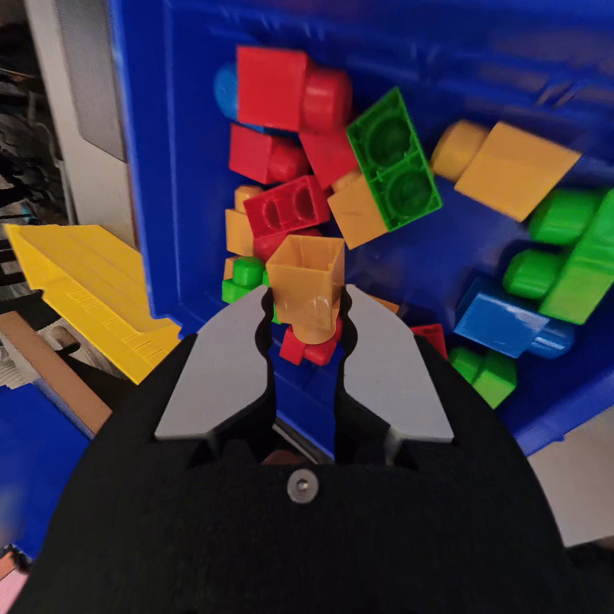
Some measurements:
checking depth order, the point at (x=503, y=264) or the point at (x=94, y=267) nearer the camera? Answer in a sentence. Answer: Of the point at (x=94, y=267) and the point at (x=503, y=264), the one nearer the lens is the point at (x=503, y=264).
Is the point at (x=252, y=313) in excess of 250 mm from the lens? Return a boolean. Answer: False
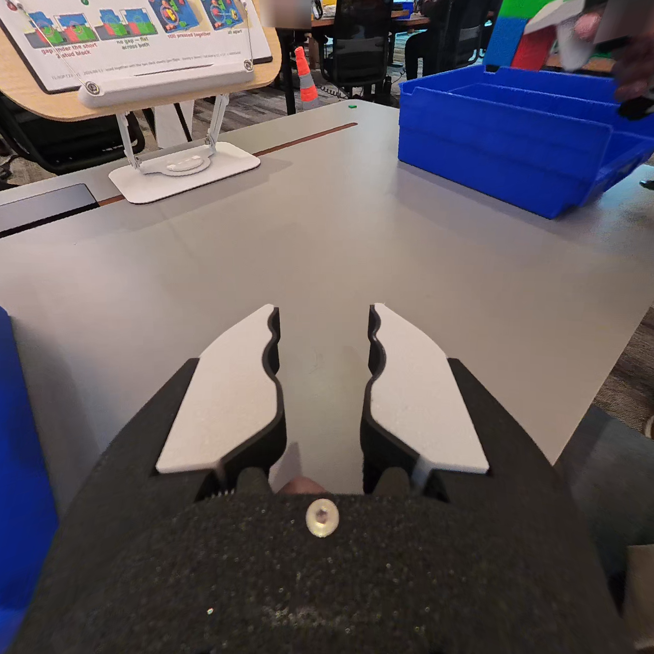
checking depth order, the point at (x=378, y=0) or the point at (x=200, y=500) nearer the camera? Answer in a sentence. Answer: Of the point at (x=200, y=500) and the point at (x=378, y=0), the one nearer the lens is the point at (x=200, y=500).
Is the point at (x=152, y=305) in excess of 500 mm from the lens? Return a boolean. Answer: False
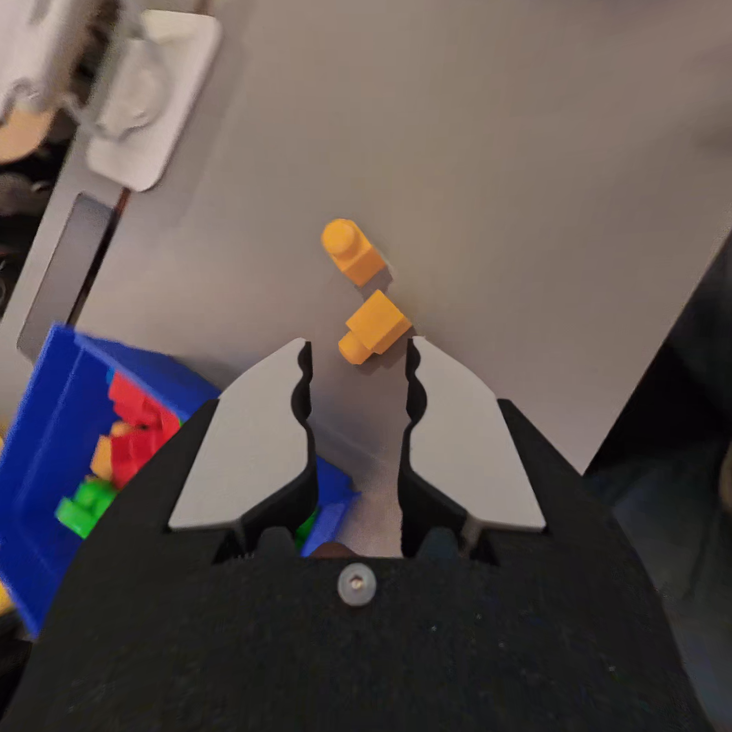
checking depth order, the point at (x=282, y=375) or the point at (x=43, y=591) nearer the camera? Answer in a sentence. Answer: Of the point at (x=43, y=591) and the point at (x=282, y=375), the one nearer the lens is the point at (x=282, y=375).
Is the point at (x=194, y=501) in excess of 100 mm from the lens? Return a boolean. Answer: False
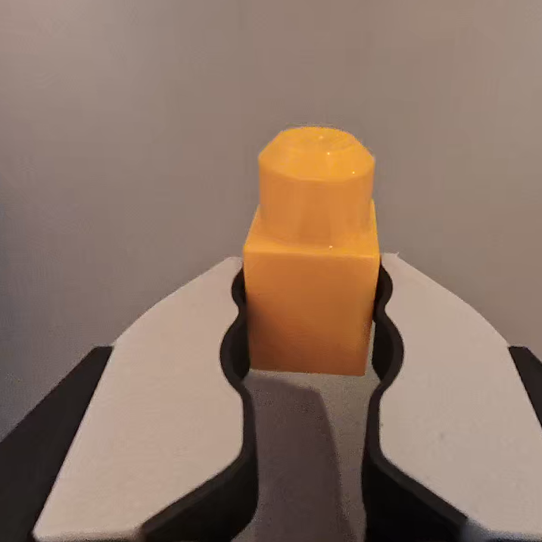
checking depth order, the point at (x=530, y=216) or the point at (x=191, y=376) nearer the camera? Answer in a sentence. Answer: Of the point at (x=191, y=376) and the point at (x=530, y=216), the one nearer the lens is the point at (x=191, y=376).
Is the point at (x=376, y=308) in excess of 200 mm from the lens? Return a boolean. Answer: False
